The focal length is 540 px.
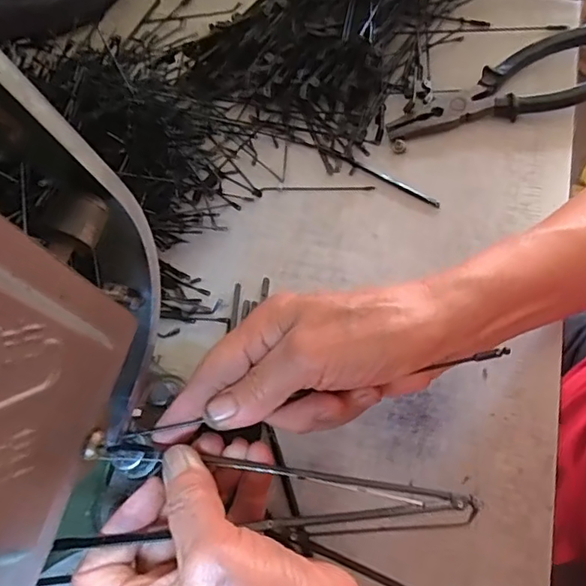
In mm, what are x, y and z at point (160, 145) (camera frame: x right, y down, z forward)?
(-89, -101, 371)

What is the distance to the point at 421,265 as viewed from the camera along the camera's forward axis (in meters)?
0.353

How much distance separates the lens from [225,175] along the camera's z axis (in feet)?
1.308

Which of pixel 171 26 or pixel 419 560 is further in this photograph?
pixel 171 26

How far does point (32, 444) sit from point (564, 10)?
47.0 cm

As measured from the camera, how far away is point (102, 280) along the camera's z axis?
0.250 metres

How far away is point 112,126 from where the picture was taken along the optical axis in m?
0.357

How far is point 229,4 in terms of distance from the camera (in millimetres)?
467

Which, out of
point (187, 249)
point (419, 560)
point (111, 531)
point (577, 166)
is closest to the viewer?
point (111, 531)

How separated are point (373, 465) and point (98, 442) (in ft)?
0.569

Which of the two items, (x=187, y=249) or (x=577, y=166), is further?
(x=577, y=166)

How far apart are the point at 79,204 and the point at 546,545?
0.279 m

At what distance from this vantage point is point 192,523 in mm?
223

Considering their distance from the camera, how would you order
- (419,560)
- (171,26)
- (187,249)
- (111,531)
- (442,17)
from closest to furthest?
(111,531) < (419,560) < (187,249) < (442,17) < (171,26)

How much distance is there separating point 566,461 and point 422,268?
6.25 inches

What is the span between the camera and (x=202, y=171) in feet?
1.287

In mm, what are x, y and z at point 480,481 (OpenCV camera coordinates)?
(106, 105, 298)

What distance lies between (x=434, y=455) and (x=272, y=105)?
0.908 ft

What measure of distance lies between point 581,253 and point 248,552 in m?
0.207

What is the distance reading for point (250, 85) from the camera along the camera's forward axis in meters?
0.404

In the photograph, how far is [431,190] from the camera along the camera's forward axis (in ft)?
1.210

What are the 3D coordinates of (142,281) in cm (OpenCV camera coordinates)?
(-6.7, -0.6, 25.0)

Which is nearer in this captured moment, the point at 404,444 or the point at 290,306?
the point at 290,306
